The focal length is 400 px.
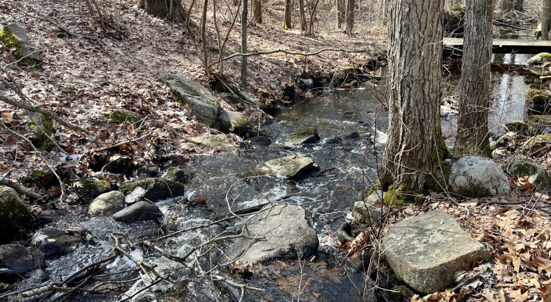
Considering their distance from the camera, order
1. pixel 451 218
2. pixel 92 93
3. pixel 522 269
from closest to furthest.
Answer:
pixel 522 269
pixel 451 218
pixel 92 93

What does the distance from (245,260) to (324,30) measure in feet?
64.6

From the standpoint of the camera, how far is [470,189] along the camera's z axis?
192 inches

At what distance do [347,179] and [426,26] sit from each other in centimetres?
326

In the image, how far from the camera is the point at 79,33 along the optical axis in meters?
11.0

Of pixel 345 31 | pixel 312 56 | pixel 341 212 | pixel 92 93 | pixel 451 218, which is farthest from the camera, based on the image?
pixel 345 31

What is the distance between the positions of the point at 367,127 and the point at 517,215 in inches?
248

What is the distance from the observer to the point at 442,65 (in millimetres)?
5679

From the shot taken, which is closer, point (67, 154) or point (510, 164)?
point (510, 164)

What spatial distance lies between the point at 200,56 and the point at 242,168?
5.02 m

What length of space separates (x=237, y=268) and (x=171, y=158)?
369 centimetres

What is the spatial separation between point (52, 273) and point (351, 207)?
4063 mm

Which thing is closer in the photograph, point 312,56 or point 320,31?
point 312,56

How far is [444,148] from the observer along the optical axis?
5.22 meters

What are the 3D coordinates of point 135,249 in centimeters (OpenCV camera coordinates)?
(-178, 125, 500)

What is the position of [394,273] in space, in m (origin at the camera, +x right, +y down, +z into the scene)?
(1.26, 1.30, 4.21)

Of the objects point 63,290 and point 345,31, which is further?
point 345,31

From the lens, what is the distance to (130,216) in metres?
5.65

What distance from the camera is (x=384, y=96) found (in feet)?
11.4

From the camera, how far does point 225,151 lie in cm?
838

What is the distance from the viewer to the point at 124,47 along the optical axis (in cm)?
1134

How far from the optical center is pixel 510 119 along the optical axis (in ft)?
33.5

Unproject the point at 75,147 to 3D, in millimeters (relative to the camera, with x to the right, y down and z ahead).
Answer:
(-3538, -62, 6953)
